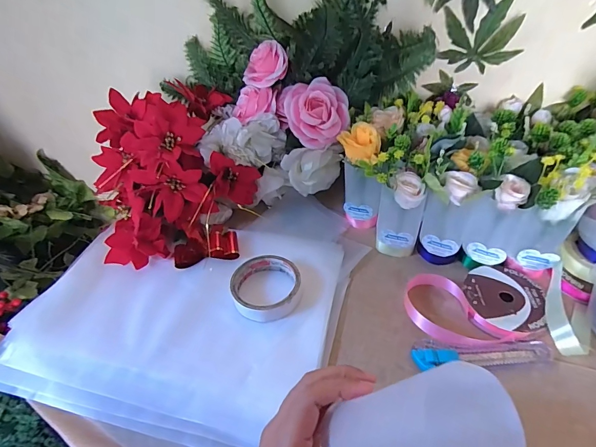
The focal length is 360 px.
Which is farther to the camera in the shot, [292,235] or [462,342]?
[292,235]

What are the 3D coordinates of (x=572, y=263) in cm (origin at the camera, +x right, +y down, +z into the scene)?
(34.2, 4.9, 44.5)

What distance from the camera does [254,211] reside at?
1.884 ft

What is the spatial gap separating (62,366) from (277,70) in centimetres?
46.9

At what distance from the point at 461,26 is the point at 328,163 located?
0.849 ft

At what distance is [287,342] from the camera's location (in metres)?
0.40

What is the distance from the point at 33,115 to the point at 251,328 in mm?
974

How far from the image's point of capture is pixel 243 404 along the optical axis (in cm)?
35.8

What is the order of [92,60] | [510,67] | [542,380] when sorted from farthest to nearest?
1. [92,60]
2. [510,67]
3. [542,380]

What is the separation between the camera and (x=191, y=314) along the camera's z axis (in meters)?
0.45

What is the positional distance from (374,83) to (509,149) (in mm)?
204

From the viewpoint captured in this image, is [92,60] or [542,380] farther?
[92,60]

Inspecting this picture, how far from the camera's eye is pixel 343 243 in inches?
20.79

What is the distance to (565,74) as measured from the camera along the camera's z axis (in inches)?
19.27

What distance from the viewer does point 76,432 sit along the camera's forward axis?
20.81 inches

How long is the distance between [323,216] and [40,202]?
882mm

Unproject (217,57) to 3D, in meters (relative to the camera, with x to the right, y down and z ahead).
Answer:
(-0.136, -0.279, 0.603)

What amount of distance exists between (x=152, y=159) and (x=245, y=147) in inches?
5.39

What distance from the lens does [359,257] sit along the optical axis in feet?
1.66

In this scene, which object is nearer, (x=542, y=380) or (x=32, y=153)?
(x=542, y=380)

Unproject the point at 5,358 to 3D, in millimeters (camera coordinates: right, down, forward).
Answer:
(-330, 153, 405)

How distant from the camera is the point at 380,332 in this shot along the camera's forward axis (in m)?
0.41

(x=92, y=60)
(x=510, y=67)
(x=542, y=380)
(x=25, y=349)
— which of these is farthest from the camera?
(x=92, y=60)
